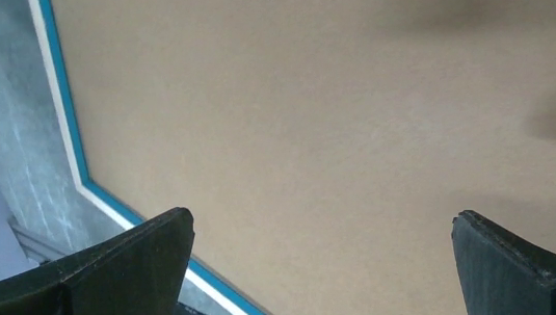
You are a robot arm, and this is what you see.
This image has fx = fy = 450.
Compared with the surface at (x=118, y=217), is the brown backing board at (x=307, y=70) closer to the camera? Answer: Yep
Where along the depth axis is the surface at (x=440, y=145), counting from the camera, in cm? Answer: About 19.6 cm
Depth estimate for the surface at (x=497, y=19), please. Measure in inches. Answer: About 6.2 in
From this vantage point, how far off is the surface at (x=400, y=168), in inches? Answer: About 8.5 in
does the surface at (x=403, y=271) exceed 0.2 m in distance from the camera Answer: Yep
